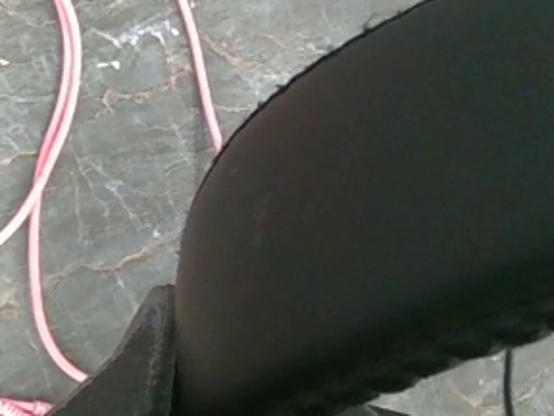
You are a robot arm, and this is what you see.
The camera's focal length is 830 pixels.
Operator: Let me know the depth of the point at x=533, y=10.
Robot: approx. 7.0 cm
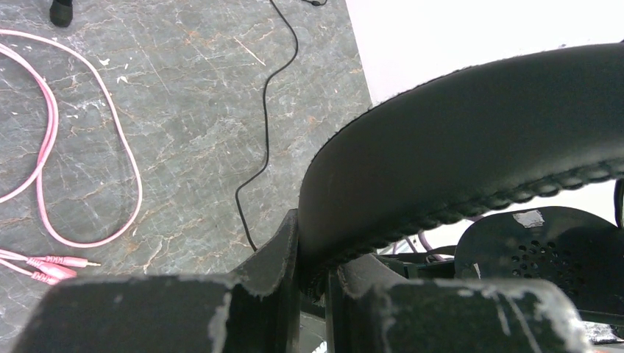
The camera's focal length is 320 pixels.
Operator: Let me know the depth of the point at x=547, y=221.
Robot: approx. 17.2 cm
